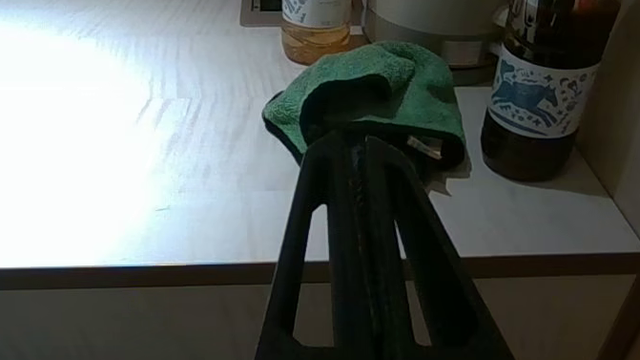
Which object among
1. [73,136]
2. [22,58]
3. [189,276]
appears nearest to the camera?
[189,276]

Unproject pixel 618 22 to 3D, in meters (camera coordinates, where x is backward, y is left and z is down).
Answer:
(-0.405, -0.196, -0.104)

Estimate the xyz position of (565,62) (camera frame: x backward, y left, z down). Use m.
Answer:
(-0.382, -0.152, -0.073)

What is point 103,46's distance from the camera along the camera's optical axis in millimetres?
591

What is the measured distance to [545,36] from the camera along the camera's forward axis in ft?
1.245

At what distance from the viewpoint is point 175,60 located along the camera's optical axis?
571mm

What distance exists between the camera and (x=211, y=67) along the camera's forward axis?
1.850 feet

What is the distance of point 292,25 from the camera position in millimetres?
561

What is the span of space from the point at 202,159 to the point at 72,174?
0.092m

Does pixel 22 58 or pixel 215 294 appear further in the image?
pixel 22 58

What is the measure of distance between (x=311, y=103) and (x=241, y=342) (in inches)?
6.66

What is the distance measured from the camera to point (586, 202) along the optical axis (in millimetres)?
427

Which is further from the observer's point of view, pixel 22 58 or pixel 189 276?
pixel 22 58

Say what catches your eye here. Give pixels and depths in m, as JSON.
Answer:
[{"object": "cloth", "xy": [380, 88], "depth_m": 0.432}]

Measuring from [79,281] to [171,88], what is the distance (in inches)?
8.50

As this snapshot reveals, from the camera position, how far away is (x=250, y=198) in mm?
422

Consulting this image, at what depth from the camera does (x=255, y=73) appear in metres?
0.560
